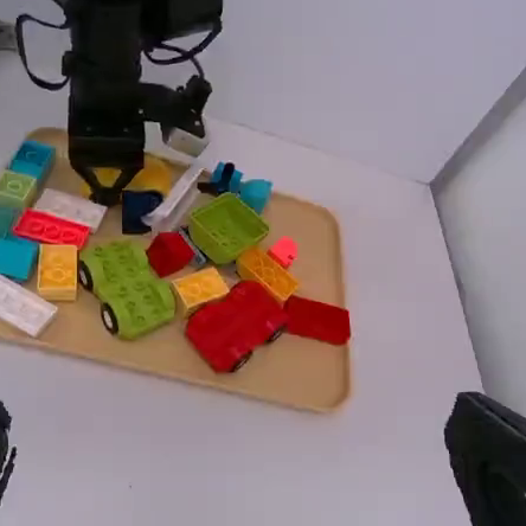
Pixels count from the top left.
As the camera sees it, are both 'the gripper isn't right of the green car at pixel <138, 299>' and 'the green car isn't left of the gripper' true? no
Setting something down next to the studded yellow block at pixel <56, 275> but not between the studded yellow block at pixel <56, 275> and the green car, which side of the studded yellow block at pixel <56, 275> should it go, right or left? left
